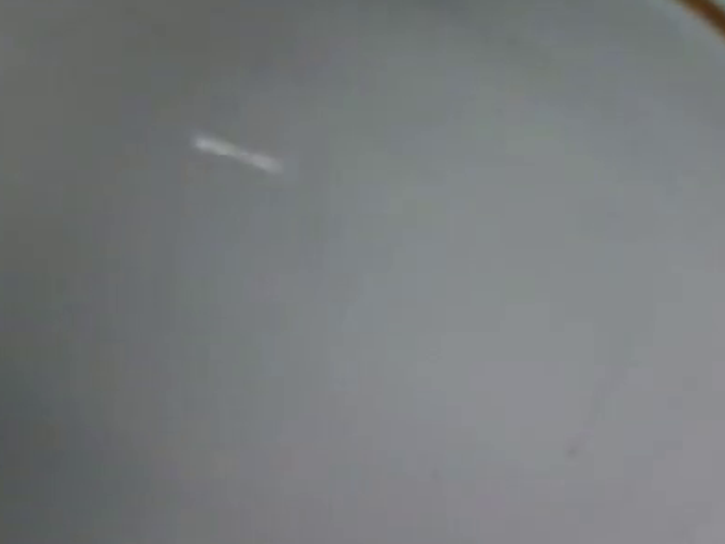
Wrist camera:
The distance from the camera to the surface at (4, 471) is 16 centimeters.
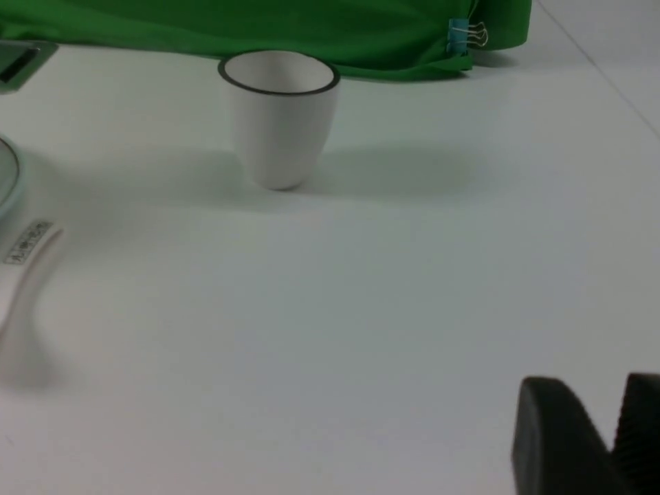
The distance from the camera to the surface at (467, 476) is 26 centimeters.
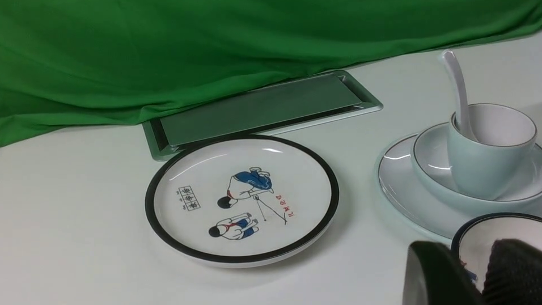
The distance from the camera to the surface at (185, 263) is 46 centimeters.
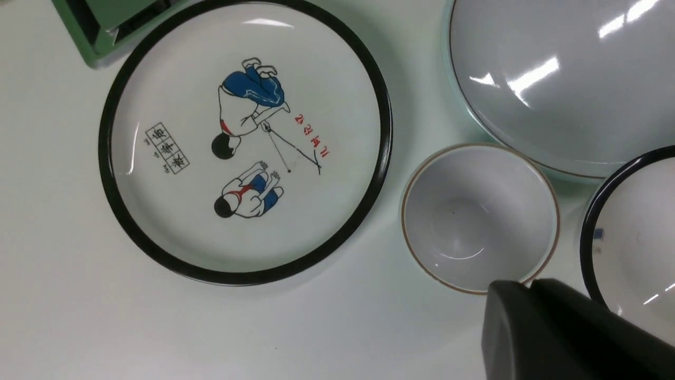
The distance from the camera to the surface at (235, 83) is 32 centimeters.
